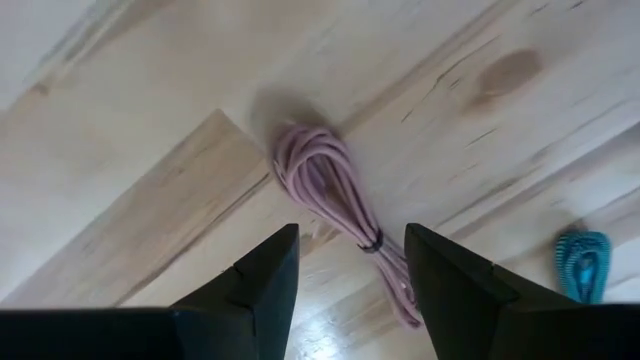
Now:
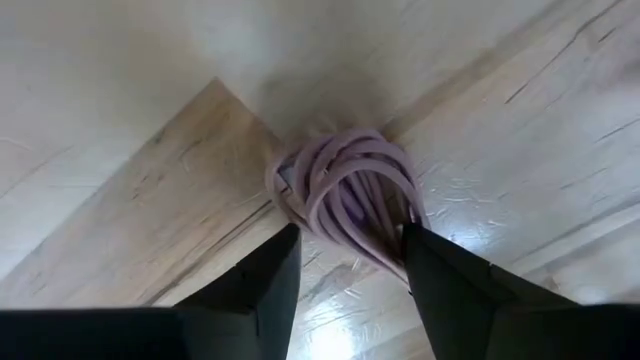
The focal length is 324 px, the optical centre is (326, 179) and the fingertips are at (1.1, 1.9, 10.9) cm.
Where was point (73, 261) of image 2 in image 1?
[118, 232]
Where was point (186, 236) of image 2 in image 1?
[194, 212]
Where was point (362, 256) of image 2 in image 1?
[327, 218]
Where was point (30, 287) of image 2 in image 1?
[83, 252]
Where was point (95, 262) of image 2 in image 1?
[129, 233]
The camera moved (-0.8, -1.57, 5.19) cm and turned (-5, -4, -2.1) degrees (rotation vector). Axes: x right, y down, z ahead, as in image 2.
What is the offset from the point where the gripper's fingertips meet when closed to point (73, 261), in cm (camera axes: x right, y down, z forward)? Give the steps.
In image 1: (118, 232)
Lens distortion: small
Without the rotation = (118, 232) rotated by (5, 4, 2.1) degrees = (149, 195)
Shift in x = 149 − 73 = 76 px
Pixels from centre = 149 − 326 = -177 px
Depth = (focal length × move right − pixels from centre × move ahead) ÷ shift = (324 × (-0.8) − (-177) × 5.19) ÷ 76 = (-259.2 − (-918.63)) ÷ 76 = 659.43 ÷ 76 = 8.7 cm
Right of the camera = (x − centre x) × depth ÷ focal length = (73 − 326) × 8.7 ÷ 324 = -6.8 cm
Down from the camera = (y − centre y) × depth ÷ focal length = (261 − 179) × 8.7 ÷ 324 = 2.2 cm
From the fingertips = (right, down, depth) − fingertips = (-6.8, 2.2, 8.7) − (1.1, 1.9, 10.9) = (-7.9, 0.3, -2.2) cm
Would the fingertips close on that exact spot? no
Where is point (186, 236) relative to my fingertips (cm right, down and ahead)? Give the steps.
In image 1: (194, 212)
Lens distortion: small
Without the rotation = (194, 212) rotated by (5, 4, 2.1) degrees = (220, 179)
Shift in y = 179 − 236 = -57 px
Pixels from centre = 179 − 179 = 0 px
Depth = (focal length × move down − pixels from centre × move ahead) ÷ shift = (324 × (-1.57) − 0 × 5.19) ÷ (-57) = (-508.68 − 0) ÷ (-57) = -508.68 ÷ (-57) = 8.9 cm
Right of the camera = (x − centre x) × depth ÷ focal length = (186 − 326) × 8.9 ÷ 324 = -3.8 cm
Down from the camera = (y − centre y) × depth ÷ focal length = (236 − 179) × 8.9 ÷ 324 = 1.6 cm
From the fingertips = (right, down, depth) − fingertips = (-3.8, 1.6, 8.9) − (1.1, 1.9, 10.9) = (-4.9, -0.3, -2.0) cm
Would the fingertips close on that exact spot? maybe
